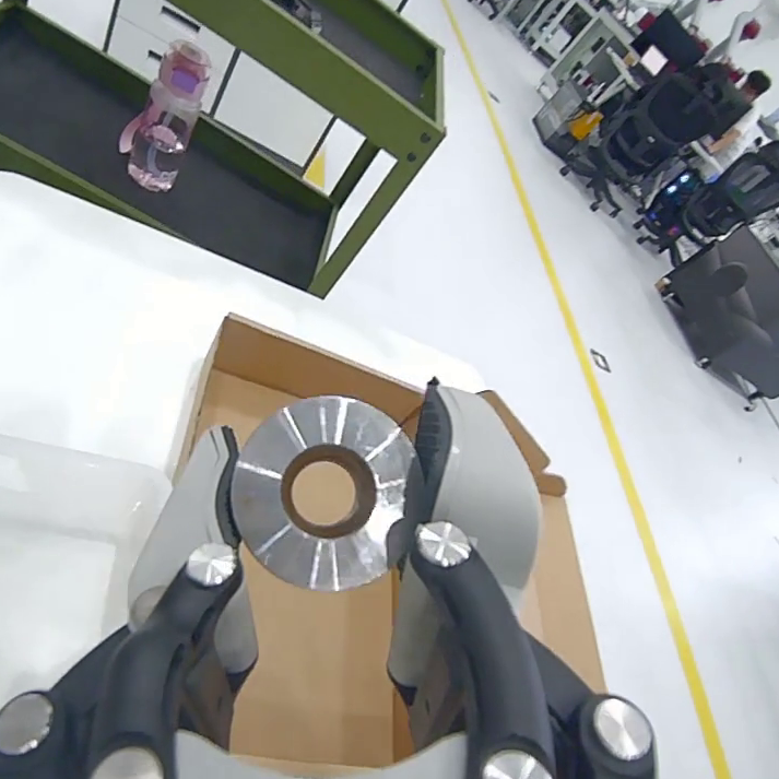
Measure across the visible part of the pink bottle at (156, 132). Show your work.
Actual size ≈ 22.3 cm
Edge pixels: (138, 183), (190, 42)
Size in pixels = √((190 - 138)² + (183 - 42)²) = 150 px
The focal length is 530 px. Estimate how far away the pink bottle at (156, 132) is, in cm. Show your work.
Distance = focal length · actual size / size in pixels = 530 · 22.3 / 150 = 78.8 cm
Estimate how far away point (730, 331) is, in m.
3.108
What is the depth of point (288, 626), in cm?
40.3
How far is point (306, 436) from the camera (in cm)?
11.6
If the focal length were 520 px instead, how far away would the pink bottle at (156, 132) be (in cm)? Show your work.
Distance = focal length · actual size / size in pixels = 520 · 22.3 / 150 = 77.3 cm
